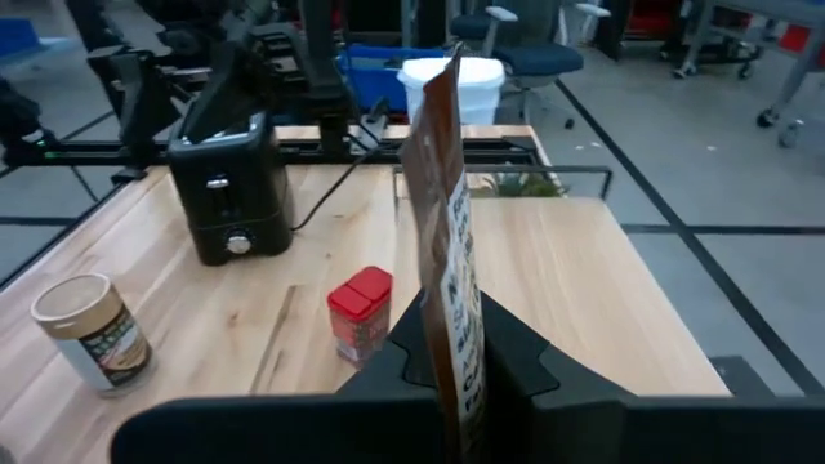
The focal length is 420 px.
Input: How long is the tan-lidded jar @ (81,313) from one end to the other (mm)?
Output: Roughly 120 mm at its longest.
